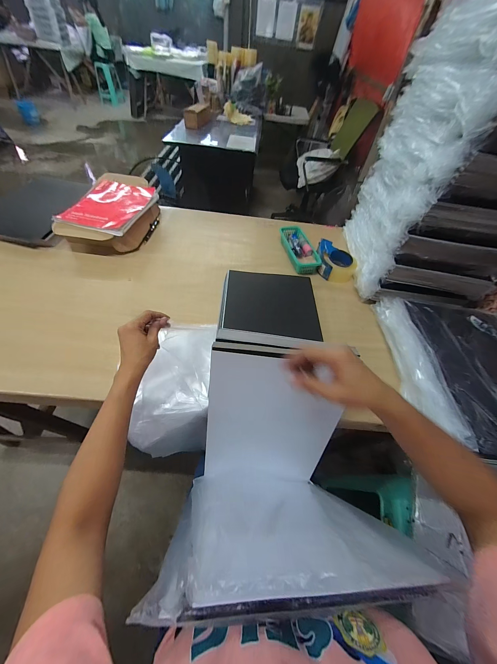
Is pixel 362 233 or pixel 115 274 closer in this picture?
pixel 115 274

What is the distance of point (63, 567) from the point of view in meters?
0.262

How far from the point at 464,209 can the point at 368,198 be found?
1.174 ft

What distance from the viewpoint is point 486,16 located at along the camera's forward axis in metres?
0.418

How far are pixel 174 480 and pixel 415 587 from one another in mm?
1287

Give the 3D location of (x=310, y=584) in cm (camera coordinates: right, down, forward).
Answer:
(5.8, 23.9, 22.4)

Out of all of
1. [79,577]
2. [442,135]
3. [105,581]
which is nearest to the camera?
[79,577]

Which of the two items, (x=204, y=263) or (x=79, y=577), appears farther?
(x=204, y=263)

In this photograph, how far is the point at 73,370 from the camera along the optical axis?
0.556 metres

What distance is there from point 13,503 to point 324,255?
188.7 cm

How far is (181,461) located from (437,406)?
1246mm

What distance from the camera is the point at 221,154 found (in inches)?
86.49

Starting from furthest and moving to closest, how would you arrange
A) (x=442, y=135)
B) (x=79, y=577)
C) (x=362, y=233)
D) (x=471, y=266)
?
(x=362, y=233) → (x=471, y=266) → (x=442, y=135) → (x=79, y=577)

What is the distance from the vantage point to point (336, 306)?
741 millimetres

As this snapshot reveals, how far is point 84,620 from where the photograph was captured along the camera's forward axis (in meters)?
0.205

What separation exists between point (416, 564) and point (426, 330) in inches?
19.09

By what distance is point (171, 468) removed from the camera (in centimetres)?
126.8

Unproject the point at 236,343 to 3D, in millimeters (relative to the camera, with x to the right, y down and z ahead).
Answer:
(-21, 19, 394)

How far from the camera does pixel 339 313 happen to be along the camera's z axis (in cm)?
72.0

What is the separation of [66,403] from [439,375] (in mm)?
830

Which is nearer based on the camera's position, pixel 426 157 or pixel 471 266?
pixel 426 157

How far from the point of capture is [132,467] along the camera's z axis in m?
1.178

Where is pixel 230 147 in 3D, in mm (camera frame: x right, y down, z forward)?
(-174, -1742, 2241)
